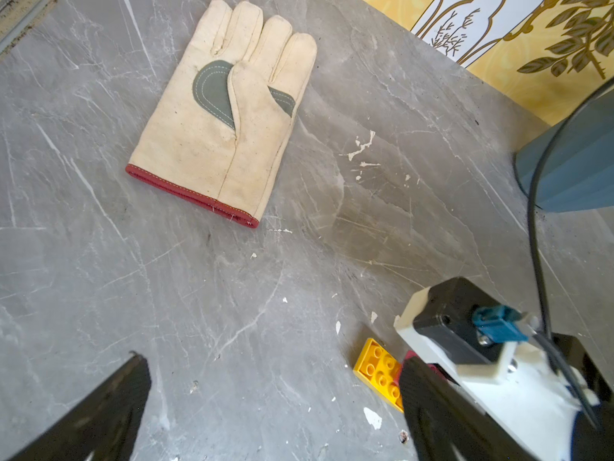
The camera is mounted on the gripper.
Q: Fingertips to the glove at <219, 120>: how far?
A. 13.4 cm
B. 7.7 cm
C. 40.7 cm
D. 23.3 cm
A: D. 23.3 cm
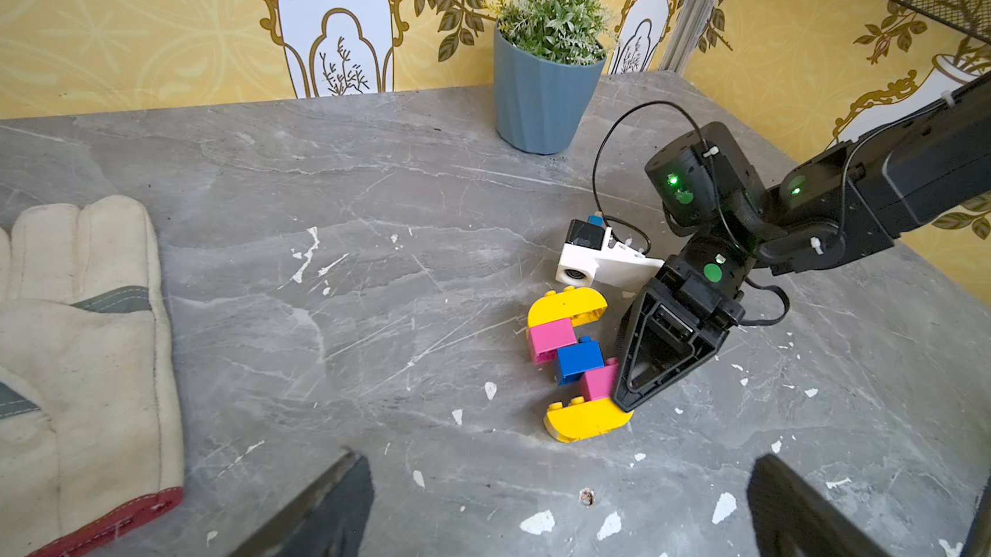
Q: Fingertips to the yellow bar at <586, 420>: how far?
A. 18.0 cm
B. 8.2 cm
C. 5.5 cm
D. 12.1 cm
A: A. 18.0 cm
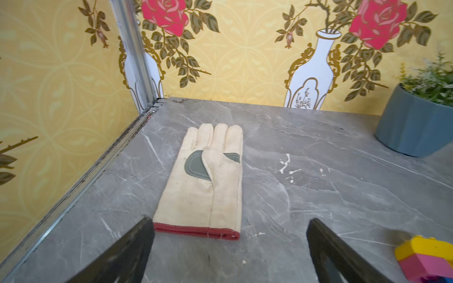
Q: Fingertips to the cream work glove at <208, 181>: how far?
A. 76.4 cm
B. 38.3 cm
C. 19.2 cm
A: C. 19.2 cm
